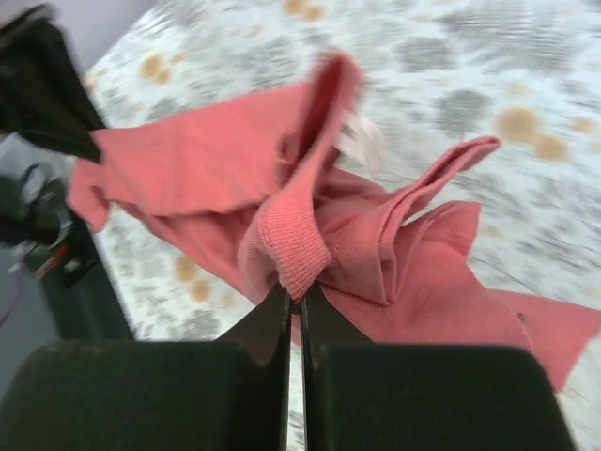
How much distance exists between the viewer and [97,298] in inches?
21.25

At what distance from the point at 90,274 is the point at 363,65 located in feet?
1.62

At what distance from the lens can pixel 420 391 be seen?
0.103ft

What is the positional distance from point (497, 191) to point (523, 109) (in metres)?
0.09

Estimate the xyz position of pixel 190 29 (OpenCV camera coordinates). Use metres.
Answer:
(-0.184, -0.332, 0.607)

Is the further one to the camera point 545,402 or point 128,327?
point 128,327

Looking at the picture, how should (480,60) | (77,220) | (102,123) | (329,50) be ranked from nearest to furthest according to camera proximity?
(102,123)
(480,60)
(329,50)
(77,220)

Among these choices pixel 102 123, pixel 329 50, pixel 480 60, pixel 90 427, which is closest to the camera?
pixel 90 427

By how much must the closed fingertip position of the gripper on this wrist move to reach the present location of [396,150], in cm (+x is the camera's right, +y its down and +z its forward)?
(11.2, -11.0, 27.7)

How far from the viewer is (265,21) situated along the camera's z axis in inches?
21.70

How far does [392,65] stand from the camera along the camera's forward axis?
455mm

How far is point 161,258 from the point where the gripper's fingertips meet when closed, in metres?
0.41

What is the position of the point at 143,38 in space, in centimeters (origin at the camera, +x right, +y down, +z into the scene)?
(-28.0, -33.8, 64.8)

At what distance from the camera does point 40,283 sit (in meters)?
0.59

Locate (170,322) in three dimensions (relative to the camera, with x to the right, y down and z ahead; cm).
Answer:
(-17.1, 12.2, 48.2)

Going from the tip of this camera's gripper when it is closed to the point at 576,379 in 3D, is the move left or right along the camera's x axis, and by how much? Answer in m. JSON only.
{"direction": "right", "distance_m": 0.240}

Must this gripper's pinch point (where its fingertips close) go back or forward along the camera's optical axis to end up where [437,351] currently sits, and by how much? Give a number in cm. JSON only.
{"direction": "back", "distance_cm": 11.5}

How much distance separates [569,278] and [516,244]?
0.170 ft

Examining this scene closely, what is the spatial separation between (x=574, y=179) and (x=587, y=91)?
0.10 meters

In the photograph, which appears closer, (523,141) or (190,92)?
(523,141)

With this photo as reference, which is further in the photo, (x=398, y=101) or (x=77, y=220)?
(x=77, y=220)

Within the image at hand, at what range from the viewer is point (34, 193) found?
64.7cm

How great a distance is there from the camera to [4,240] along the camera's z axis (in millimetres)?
518

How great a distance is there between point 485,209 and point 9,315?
0.72 metres

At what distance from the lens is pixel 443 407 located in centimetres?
3.0

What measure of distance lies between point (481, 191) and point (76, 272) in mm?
575

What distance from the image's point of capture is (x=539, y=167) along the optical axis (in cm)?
36.6
